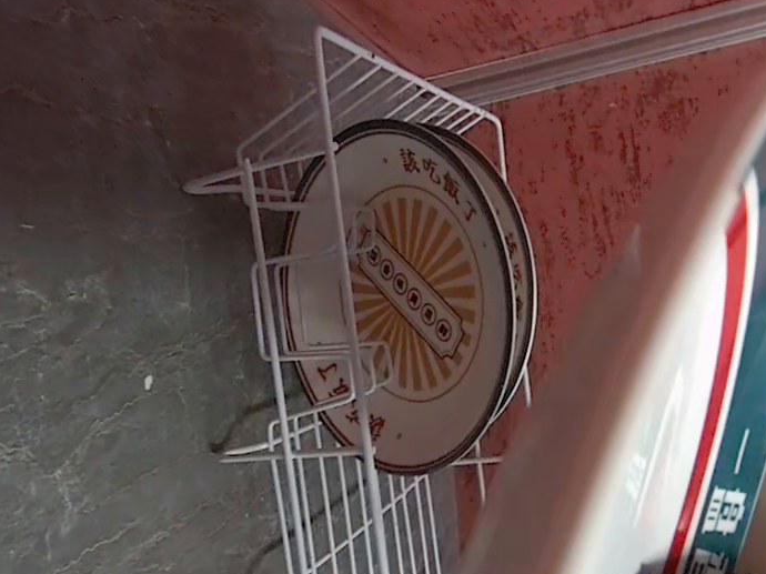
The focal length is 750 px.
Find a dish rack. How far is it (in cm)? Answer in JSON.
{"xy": [348, 540], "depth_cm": 53.6}
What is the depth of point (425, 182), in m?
0.432
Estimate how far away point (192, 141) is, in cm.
44.9
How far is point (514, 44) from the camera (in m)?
0.808
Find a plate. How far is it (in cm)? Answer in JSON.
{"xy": [421, 271], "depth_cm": 44.5}
